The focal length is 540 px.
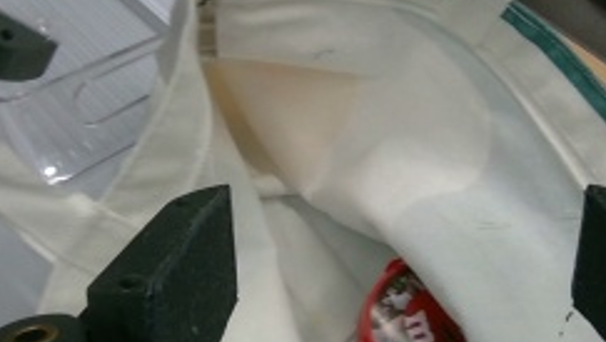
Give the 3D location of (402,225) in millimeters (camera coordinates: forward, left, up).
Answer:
(237, -45, -24)

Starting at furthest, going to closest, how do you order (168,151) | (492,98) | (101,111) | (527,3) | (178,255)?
(527,3)
(101,111)
(492,98)
(168,151)
(178,255)

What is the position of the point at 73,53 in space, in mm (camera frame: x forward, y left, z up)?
(392, 156, 80)

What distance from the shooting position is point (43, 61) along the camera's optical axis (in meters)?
0.163

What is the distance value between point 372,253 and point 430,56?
4.81 inches

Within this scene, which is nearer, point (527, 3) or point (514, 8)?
point (514, 8)

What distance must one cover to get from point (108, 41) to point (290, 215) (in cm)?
19.2

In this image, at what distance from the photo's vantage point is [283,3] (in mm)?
238

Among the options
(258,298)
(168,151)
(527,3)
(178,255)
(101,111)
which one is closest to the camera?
(178,255)

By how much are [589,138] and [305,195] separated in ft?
0.518

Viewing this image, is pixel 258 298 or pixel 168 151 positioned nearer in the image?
pixel 168 151

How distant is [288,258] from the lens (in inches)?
12.22

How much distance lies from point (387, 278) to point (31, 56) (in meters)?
0.156

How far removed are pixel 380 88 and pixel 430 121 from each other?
0.100ft

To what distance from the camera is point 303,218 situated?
328 mm

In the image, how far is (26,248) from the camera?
300 mm

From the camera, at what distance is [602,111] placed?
0.211 m

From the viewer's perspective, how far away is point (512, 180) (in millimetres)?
241

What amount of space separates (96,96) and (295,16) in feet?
0.601

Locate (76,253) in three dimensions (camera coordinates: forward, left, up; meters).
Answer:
(0.196, 0.078, -0.029)

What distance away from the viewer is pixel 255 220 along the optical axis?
29.1 centimetres

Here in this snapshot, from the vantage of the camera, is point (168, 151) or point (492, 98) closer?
point (168, 151)

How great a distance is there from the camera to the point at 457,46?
25.1 cm
